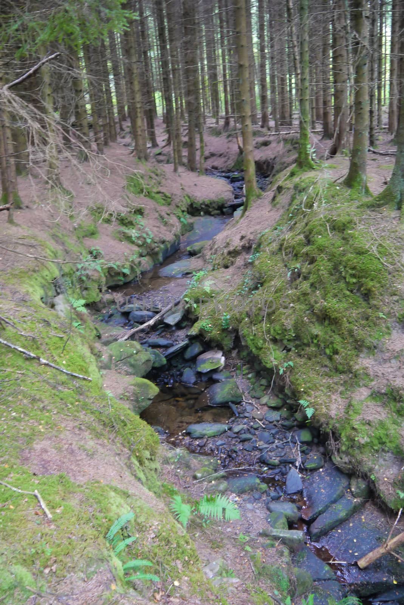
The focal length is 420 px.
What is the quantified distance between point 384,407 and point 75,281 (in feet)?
26.4

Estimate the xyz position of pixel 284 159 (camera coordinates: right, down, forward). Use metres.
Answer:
(3.75, -6.46, 18.80)

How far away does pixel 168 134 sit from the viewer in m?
24.0

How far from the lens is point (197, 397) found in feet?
27.3

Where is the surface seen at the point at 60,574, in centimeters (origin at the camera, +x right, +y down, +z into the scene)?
(-91, 175, 267)

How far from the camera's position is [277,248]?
966 centimetres

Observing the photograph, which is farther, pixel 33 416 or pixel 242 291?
pixel 242 291

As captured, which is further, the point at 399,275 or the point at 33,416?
the point at 399,275

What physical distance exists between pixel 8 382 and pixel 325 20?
651 inches

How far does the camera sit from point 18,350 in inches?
194

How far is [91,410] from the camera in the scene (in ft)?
15.8

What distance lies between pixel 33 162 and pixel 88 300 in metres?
6.68

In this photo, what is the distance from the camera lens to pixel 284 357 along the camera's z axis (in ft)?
25.7

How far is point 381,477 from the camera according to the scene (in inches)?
220

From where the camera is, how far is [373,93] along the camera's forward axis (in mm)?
13773

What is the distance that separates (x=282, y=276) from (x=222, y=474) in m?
4.41

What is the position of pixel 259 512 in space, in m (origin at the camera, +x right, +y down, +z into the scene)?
(0.76, 2.79, 5.51)

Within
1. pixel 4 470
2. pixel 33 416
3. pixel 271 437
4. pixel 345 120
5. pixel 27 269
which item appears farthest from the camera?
pixel 345 120

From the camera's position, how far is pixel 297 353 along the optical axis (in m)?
7.75

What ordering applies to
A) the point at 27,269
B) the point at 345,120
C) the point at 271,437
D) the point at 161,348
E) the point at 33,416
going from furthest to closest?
the point at 345,120 > the point at 161,348 > the point at 27,269 > the point at 271,437 > the point at 33,416

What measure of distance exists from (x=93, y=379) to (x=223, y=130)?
2551 centimetres

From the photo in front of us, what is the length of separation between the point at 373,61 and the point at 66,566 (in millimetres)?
15999

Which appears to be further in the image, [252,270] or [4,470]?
[252,270]
